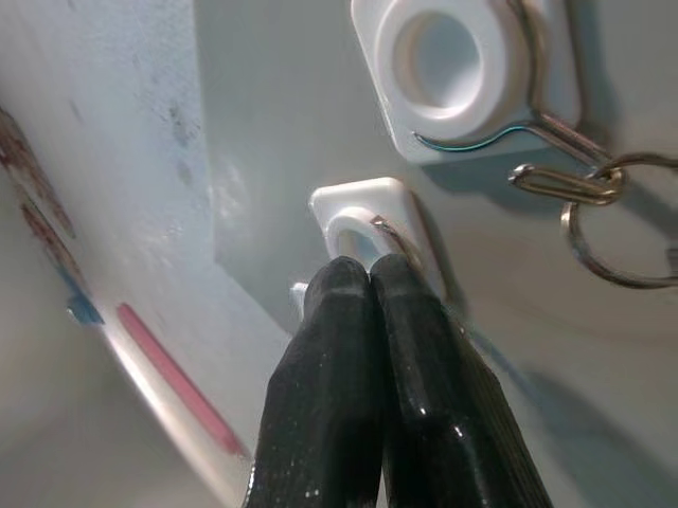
Looking through the camera, pixel (228, 60) is about 14.7 cm away.
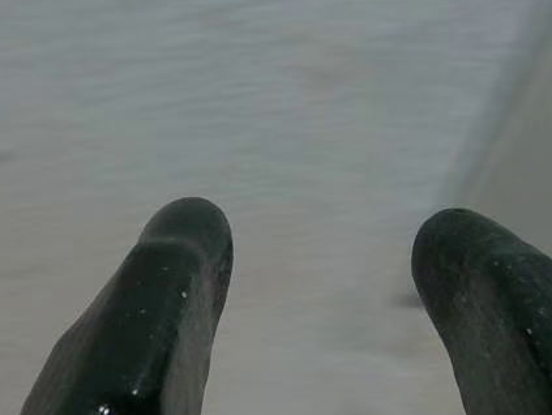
Looking through the camera, pixel (76, 355) is about 6.3 cm away.
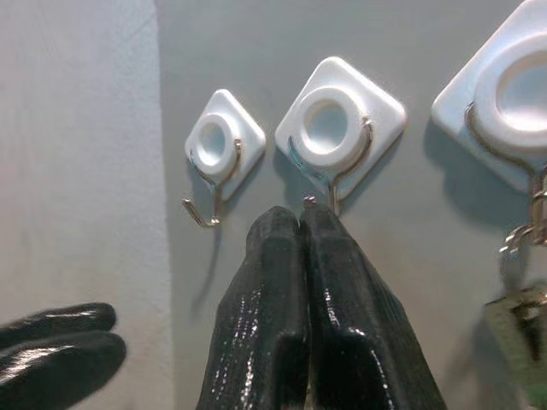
Looking through the camera, pixel (456, 36) is about 10.4 cm away.
